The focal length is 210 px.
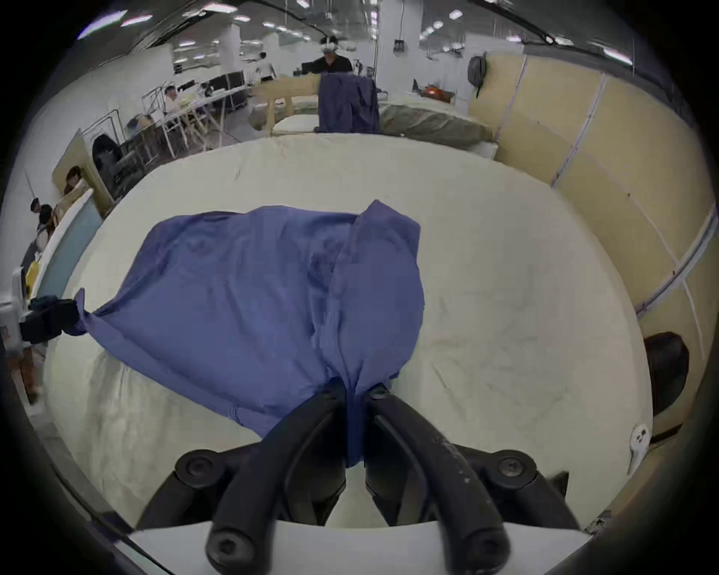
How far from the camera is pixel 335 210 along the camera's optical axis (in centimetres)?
37.3

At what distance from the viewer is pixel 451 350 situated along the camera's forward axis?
242 mm

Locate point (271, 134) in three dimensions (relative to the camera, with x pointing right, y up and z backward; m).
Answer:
(-0.473, 0.823, -0.885)

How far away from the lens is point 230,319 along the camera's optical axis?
23.2cm

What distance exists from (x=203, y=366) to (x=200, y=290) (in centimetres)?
11.4

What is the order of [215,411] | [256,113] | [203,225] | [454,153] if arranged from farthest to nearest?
[256,113] → [454,153] → [203,225] → [215,411]

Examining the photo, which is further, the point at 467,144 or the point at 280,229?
the point at 467,144

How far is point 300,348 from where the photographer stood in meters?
0.216

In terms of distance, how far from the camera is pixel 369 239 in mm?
286

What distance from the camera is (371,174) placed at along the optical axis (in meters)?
0.460

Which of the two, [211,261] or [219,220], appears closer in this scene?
[211,261]

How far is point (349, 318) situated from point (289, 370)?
0.279 feet

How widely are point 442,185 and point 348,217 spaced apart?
0.295 meters

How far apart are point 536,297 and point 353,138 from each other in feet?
2.320

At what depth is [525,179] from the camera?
1.997 ft

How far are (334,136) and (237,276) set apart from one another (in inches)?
24.71

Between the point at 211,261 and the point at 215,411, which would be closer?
the point at 215,411

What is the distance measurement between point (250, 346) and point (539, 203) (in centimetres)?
84.9

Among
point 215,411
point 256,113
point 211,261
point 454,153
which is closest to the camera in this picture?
point 215,411

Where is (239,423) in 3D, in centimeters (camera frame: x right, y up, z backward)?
(-13.5, -15.1, -18.1)

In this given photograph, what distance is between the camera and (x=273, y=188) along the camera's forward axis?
1.368 feet

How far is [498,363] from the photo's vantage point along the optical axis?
0.232 metres

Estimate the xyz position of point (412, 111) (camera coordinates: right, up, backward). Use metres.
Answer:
(0.402, 1.338, -1.216)
